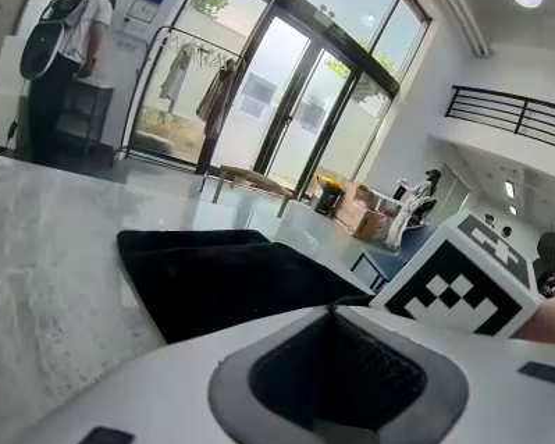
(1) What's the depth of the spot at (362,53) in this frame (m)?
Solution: 2.435 m
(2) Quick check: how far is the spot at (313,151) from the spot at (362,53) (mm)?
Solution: 1750 mm
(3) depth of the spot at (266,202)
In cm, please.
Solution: 290.9 cm
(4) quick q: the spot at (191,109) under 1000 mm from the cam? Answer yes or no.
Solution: No
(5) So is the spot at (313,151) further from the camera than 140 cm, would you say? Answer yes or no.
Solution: Yes
